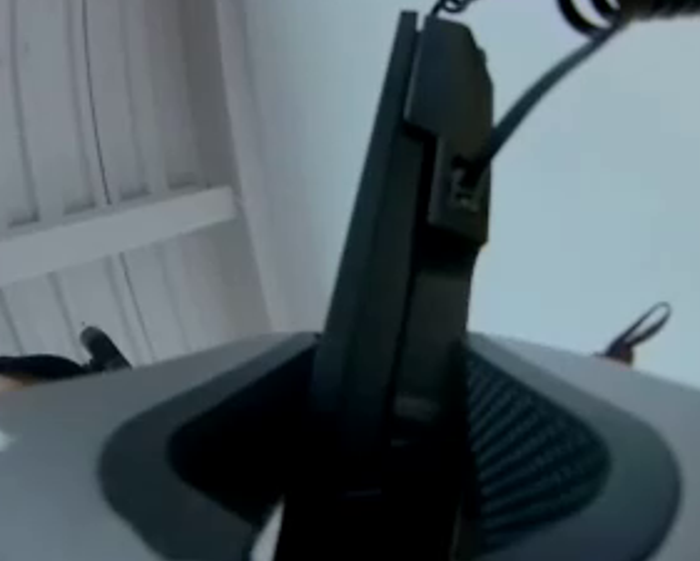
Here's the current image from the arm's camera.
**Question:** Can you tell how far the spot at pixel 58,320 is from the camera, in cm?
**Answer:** 153.3

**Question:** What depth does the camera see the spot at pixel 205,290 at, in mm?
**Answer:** 1953

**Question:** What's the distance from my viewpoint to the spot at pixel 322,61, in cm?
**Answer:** 109.4

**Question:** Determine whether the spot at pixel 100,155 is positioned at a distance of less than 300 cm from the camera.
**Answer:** Yes.

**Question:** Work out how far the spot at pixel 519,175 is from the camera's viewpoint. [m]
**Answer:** 0.810

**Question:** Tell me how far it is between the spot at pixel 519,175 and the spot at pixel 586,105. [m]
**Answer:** 0.229

